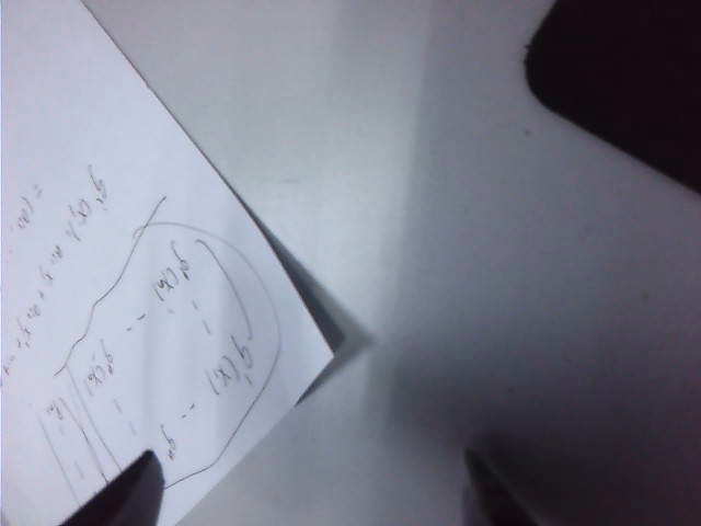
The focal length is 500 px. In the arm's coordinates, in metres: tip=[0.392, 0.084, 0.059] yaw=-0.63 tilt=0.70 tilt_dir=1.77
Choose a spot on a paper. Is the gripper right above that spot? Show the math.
Paper: at (159, 331)
Spot straight below the gripper: (380, 408)
Gap right in the image ~ -0.081 m
Gap up in the image ~ 0.008 m
Image right, in the arm's axes = (cos(yaw), sin(yaw)) = (cos(-0.63), sin(-0.63)) = (0.808, -0.589)
Image up, in the arm's axes = (-sin(yaw), cos(yaw)) = (0.589, 0.808)
Move = gap right * image right + gap up * image up = -0.081 * (0.808, -0.589) + 0.008 * (0.589, 0.808) = (-0.061, 0.054) m
Target = tip + move = (0.392, 0.084) + (-0.061, 0.054) = (0.331, 0.138) m
Length of the move = sqrt((-0.061)**2 + 0.054**2) = 0.081 m
Lined up (within 0.02 m)? 0.081 >= 0.02, so no
